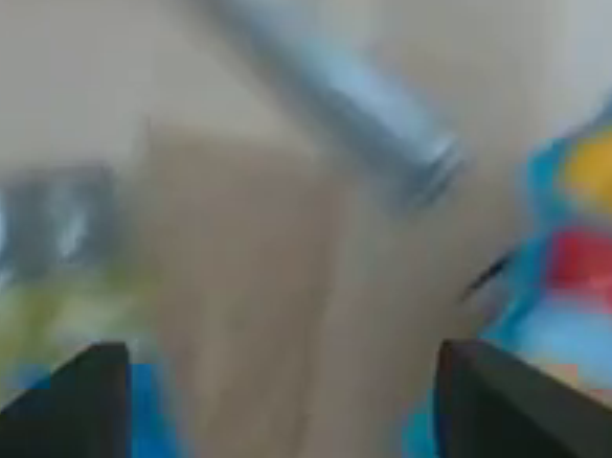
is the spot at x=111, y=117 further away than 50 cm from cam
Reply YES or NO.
NO.
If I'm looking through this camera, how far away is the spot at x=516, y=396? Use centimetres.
9.2
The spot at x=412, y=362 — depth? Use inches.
8.8
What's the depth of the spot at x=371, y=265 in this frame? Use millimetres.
223
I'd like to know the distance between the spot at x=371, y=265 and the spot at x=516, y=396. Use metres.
0.131
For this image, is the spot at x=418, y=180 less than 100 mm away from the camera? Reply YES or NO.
NO.
